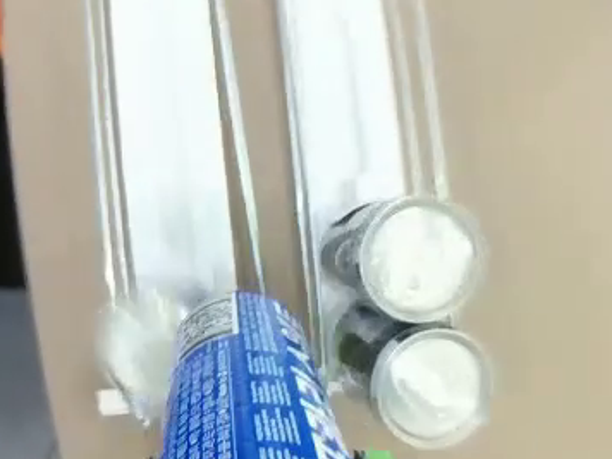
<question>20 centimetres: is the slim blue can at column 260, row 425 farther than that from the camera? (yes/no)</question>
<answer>no</answer>
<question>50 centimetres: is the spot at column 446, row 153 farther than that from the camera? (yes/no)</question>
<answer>no</answer>
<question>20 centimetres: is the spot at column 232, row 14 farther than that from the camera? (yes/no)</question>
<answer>yes</answer>
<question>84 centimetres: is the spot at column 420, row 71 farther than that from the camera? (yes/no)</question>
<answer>no</answer>
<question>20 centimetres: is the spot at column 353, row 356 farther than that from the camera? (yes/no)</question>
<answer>yes</answer>
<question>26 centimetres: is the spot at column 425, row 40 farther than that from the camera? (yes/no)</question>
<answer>yes</answer>
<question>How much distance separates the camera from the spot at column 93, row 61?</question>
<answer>roughly 39.4 centimetres</answer>
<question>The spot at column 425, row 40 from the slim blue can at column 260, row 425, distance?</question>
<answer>roughly 34.9 centimetres</answer>
